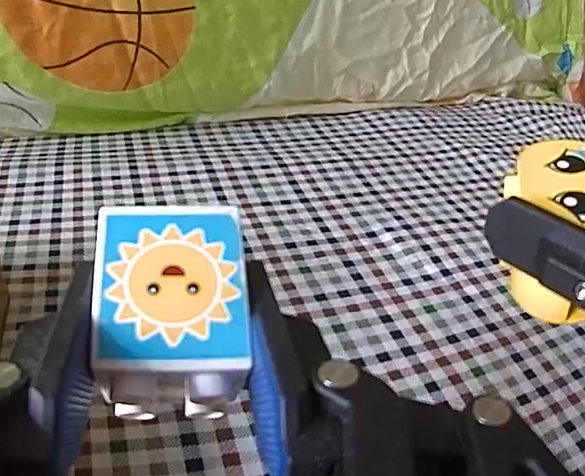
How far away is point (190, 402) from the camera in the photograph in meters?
0.104

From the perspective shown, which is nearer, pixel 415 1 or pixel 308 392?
pixel 308 392

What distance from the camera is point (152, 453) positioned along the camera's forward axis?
182 millimetres

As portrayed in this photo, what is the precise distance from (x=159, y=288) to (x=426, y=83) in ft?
1.542

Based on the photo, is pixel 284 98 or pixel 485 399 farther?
pixel 284 98

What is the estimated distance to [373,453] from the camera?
7.1 cm

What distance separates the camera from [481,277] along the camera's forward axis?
30.0cm

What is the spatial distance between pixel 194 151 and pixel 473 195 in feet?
0.736

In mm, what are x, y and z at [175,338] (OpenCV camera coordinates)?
(-22, 20, 96)

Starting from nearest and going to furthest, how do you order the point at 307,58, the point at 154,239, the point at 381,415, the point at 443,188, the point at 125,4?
the point at 381,415 < the point at 154,239 < the point at 125,4 < the point at 443,188 < the point at 307,58

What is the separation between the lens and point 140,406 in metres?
0.103

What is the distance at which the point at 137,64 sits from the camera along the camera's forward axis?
1.179 ft

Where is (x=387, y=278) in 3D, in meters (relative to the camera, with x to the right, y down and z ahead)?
(0.055, 0.024, 0.294)

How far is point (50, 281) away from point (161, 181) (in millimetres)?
127

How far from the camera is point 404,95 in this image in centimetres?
50.5

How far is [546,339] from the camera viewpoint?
0.257 metres

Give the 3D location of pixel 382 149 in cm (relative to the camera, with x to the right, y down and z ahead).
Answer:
(7.8, -7.3, 43.5)

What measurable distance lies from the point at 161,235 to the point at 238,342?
0.093ft

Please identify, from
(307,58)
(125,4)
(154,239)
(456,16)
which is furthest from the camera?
(456,16)

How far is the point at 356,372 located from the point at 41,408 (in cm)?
5.2

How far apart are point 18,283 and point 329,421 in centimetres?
22.2

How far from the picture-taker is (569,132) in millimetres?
505

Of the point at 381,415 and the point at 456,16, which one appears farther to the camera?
the point at 456,16
